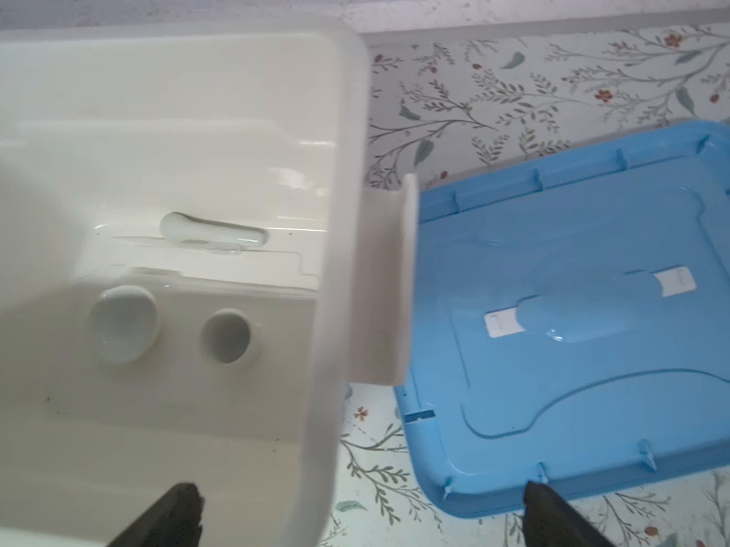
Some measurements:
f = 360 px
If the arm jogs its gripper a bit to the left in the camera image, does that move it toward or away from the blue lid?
away from
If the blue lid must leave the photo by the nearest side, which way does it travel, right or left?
right
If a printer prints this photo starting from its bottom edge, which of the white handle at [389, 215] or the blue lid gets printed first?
the blue lid
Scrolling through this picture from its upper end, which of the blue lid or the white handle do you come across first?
the white handle
